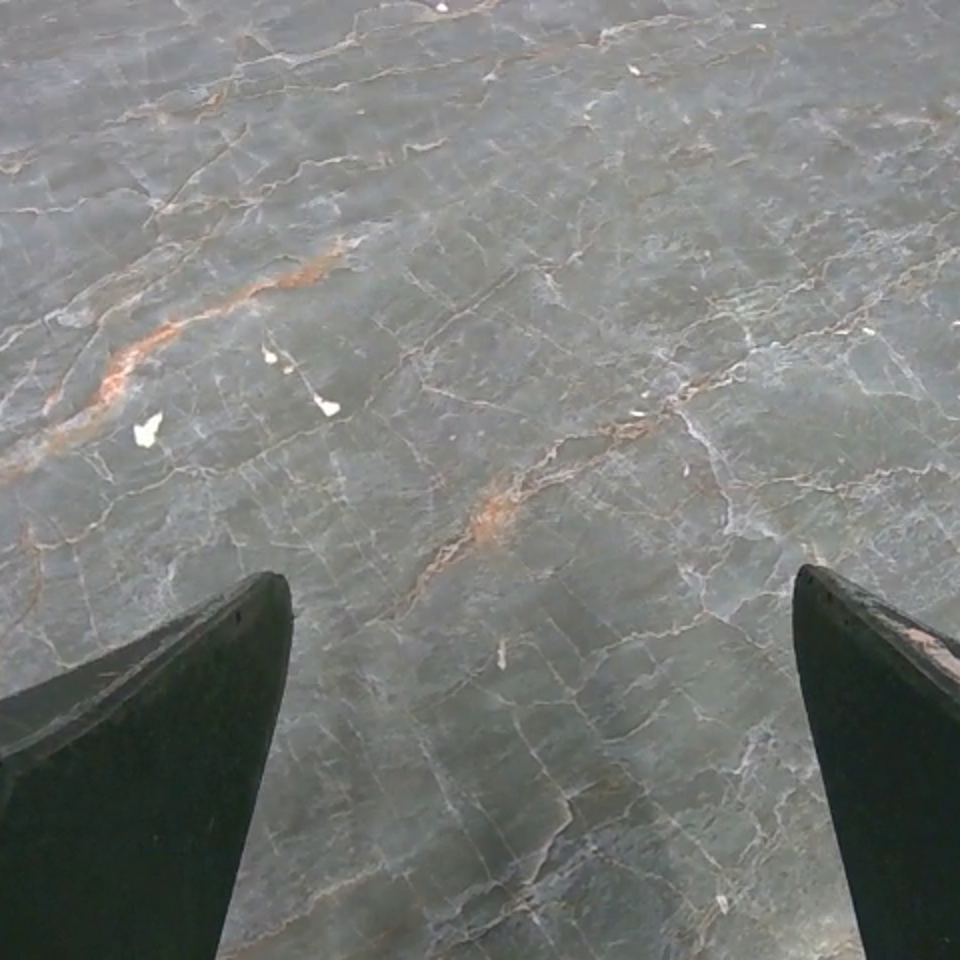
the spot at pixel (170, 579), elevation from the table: 0.000 metres.
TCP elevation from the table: 0.061 metres.
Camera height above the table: 0.200 metres.
